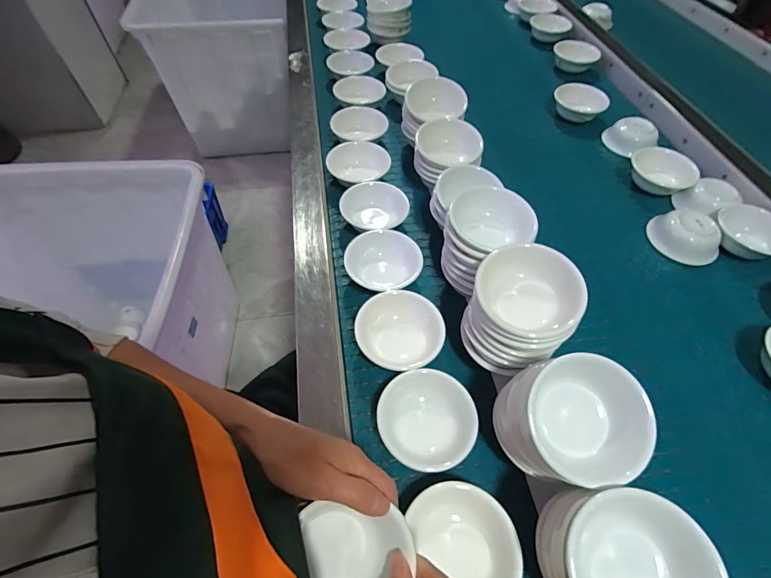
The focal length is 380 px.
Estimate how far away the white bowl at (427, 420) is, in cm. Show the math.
Opposite edges: (427, 368), (427, 472)
True span ≈ 12.2 cm
Span in the image = 472 - 368 = 104 px
Distance = focal length × true span / span in the image = 380 × 12.2 / 104 = 44.6 cm
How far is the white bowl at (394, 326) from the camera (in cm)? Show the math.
Opposite edges: (354, 330), (445, 330)
True span ≈ 12.2 cm
Span in the image = 445 - 354 = 91 px
Distance = focal length × true span / span in the image = 380 × 12.2 / 91 = 50.9 cm
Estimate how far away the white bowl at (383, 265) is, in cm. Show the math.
Opposite edges: (343, 261), (423, 261)
True span ≈ 12.0 cm
Span in the image = 423 - 343 = 80 px
Distance = focal length × true span / span in the image = 380 × 12.0 / 80 = 57.0 cm
